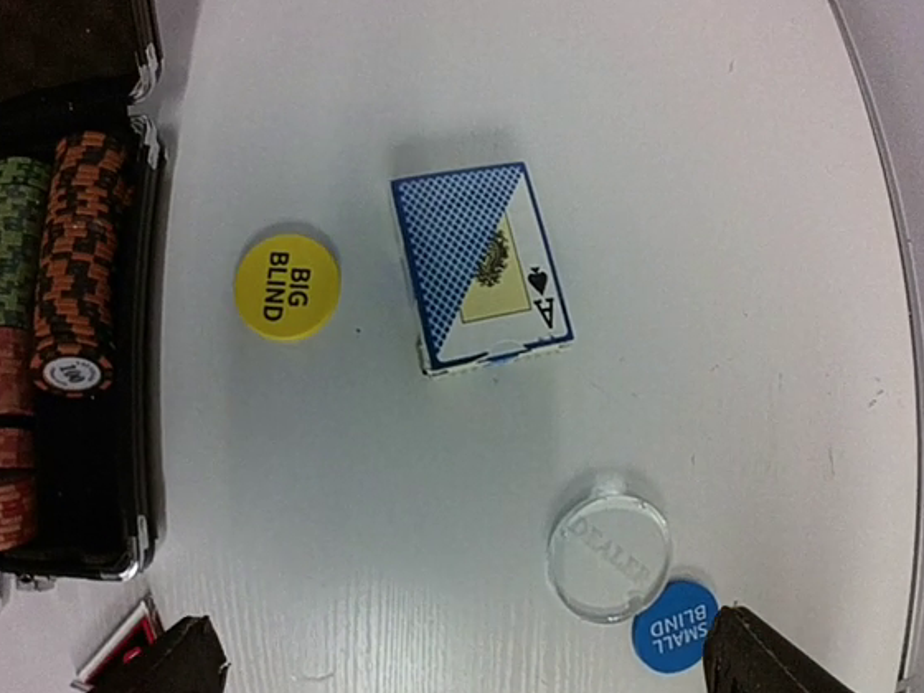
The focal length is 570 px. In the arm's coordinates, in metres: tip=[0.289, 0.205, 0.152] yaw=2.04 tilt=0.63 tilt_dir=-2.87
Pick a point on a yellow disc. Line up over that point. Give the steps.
Yellow disc: at (287, 279)
Where the gripper would land: (411, 537)
Gap right in the picture ≈ -0.058 m
Gap up in the picture ≈ 0.116 m
Picture right, in the arm's axes = (cos(yaw), sin(yaw)) = (cos(2.04), sin(2.04)) = (-0.452, 0.892)
Picture up, in the arm's axes = (-sin(yaw), cos(yaw)) = (-0.892, -0.452)
Move = gap right × picture right + gap up × picture up = -0.058 × (-0.452, 0.892) + 0.116 × (-0.892, -0.452) = (-0.077, -0.104) m
Target = tip + move = (0.289, 0.205) + (-0.077, -0.104) = (0.212, 0.101) m
Distance to move = √((-0.077)² + (-0.104)²) = 0.129 m
Lined up before the move (within 0.02 m)? 0.129 ≥ 0.02, so no
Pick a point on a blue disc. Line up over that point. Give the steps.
Blue disc: at (669, 631)
Where the gripper would land: (411, 537)
Gap right in the picture ≈ 0.126 m
Gap up in the picture ≈ -0.057 m
Picture right, in the arm's axes = (cos(yaw), sin(yaw)) = (cos(2.04), sin(2.04)) = (-0.452, 0.892)
Picture up, in the arm's axes = (-sin(yaw), cos(yaw)) = (-0.892, -0.452)
Move = gap right × picture right + gap up × picture up = 0.126 × (-0.452, 0.892) + (-0.057) × (-0.892, -0.452) = (-0.006, 0.138) m
Target = tip + move = (0.289, 0.205) + (-0.006, 0.138) = (0.283, 0.343) m
Distance to move = √((-0.006)² + 0.138²) = 0.138 m
Lined up before the move (within 0.02 m)? 0.138 ≥ 0.02, so no
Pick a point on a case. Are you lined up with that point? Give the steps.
Case: at (53, 48)
Where the gripper would land: (411, 537)
Gap right in the picture ≈ -0.181 m
Gap up in the picture ≈ 0.220 m
Picture right, in the arm's axes = (cos(yaw), sin(yaw)) = (cos(2.04), sin(2.04)) = (-0.452, 0.892)
Picture up, in the arm's axes = (-sin(yaw), cos(yaw)) = (-0.892, -0.452)
Move = gap right × picture right + gap up × picture up = -0.181 × (-0.452, 0.892) + 0.220 × (-0.892, -0.452) = (-0.114, -0.261) m
Target = tip + move = (0.289, 0.205) + (-0.114, -0.261) = (0.175, -0.056) m
Distance to move = √((-0.114)² + (-0.261)²) = 0.285 m
Lined up (within 0.02 m)? 0.285 ≥ 0.02, so no
